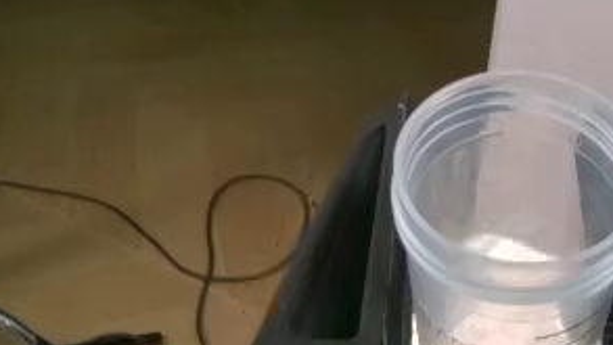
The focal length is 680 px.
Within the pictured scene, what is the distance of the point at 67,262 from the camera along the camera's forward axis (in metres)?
1.405

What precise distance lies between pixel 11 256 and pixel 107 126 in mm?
405

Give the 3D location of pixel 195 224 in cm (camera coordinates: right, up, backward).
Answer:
(-21.7, -10.6, -145.5)

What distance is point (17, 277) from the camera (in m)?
1.388

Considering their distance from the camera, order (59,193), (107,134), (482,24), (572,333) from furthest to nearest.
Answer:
(482,24) → (107,134) → (59,193) → (572,333)

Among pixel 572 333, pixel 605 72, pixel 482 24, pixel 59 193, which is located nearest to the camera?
pixel 572 333

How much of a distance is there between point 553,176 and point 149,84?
1.804 metres

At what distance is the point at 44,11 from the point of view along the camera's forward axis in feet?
7.006

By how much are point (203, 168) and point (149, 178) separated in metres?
0.116

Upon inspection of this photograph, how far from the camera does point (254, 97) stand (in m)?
1.774

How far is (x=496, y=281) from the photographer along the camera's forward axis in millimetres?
83

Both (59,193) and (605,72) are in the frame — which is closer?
(605,72)

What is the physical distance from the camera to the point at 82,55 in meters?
1.953

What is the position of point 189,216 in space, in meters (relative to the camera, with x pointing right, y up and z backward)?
(-0.233, -0.090, -1.472)

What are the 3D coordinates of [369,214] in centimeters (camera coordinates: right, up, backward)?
(0.9, -0.6, -9.7)

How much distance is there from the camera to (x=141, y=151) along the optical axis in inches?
64.65

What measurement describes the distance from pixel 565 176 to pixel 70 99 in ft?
5.985

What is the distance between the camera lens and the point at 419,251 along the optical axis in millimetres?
88

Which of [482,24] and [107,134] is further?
[482,24]

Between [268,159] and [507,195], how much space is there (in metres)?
1.485

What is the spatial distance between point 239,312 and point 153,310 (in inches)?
6.10

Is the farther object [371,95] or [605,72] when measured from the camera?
[371,95]

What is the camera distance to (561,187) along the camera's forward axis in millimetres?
100
